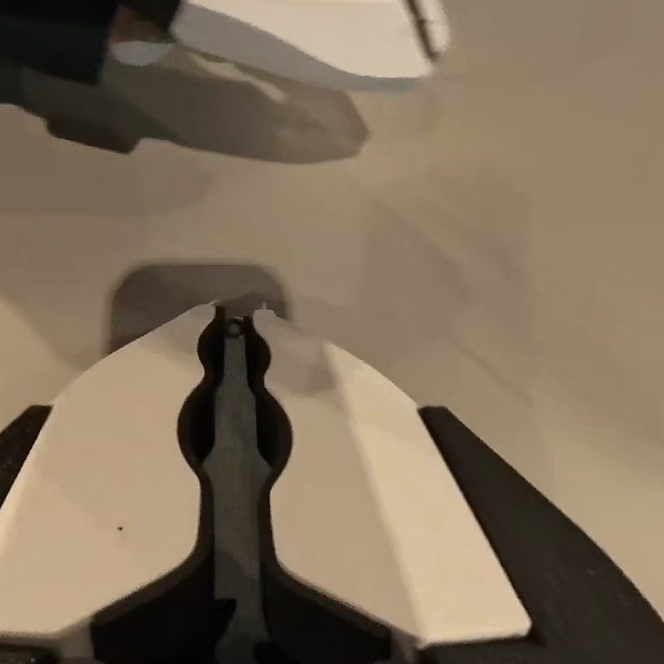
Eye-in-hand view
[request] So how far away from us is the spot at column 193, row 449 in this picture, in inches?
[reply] About 3.6 inches.
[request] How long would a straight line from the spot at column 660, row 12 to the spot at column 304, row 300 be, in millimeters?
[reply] About 193 millimeters.
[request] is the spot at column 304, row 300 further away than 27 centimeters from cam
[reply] No.
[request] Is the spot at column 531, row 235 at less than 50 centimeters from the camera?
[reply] Yes.
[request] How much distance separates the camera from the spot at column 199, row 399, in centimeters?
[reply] About 9.5 centimeters.
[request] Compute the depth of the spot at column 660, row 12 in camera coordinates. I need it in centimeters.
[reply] About 25.7 centimeters.
